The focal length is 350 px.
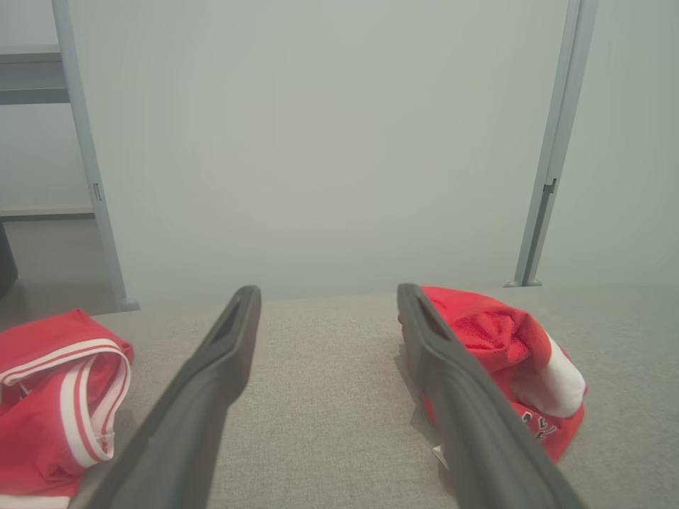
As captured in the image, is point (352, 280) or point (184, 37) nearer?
point (184, 37)

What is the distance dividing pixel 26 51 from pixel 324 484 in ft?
2.81

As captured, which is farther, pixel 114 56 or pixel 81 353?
pixel 114 56

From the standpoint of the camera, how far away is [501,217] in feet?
2.71

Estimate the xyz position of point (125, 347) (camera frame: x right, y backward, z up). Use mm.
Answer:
(-214, -338, -93)

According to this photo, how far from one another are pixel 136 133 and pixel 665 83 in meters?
1.13

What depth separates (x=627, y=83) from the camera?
0.76 meters

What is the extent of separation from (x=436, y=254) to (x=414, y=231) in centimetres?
8.6

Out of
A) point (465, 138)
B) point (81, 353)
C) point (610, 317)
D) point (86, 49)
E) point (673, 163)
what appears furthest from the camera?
point (673, 163)

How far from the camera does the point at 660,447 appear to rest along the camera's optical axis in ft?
0.84

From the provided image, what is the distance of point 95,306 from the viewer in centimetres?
129.6

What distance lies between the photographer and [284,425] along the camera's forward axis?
0.897 ft

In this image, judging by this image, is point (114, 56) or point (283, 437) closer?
point (283, 437)

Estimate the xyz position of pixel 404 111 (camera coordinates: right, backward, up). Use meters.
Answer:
(0.131, -0.717, 0.289)

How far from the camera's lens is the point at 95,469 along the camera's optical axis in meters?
0.23

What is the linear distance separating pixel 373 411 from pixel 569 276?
33.42 inches

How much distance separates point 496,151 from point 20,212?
3.01 metres

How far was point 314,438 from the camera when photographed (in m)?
0.26

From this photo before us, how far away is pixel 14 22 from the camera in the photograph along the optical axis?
77.26 inches

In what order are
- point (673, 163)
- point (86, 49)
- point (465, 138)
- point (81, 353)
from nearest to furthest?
point (81, 353), point (86, 49), point (465, 138), point (673, 163)

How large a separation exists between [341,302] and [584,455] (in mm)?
320

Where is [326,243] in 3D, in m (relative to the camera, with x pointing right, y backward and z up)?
(-0.029, -0.789, 0.024)

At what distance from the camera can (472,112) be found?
0.74m
